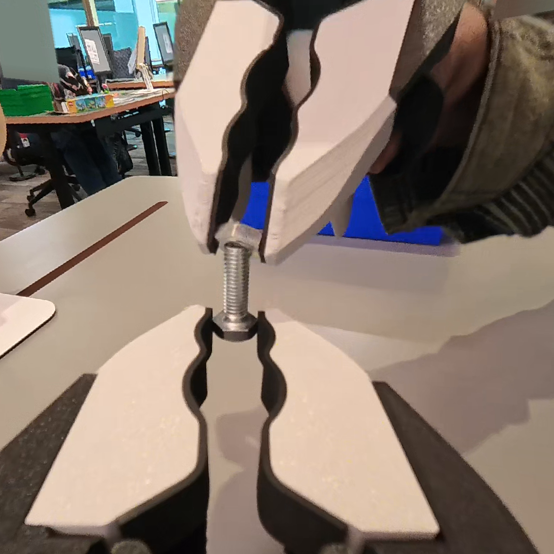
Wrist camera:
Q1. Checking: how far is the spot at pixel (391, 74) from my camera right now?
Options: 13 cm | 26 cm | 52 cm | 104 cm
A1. 13 cm

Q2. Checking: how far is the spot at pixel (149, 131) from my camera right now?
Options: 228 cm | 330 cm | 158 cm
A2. 330 cm

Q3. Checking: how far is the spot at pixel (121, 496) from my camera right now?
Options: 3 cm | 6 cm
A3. 6 cm

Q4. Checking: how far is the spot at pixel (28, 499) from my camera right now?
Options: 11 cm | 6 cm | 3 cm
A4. 6 cm

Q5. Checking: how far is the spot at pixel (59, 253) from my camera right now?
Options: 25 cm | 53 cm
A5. 53 cm

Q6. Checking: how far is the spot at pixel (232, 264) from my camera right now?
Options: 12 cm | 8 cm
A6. 12 cm

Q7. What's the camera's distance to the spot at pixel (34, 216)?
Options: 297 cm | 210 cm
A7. 297 cm

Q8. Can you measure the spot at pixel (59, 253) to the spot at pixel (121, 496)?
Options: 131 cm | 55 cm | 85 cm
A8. 55 cm

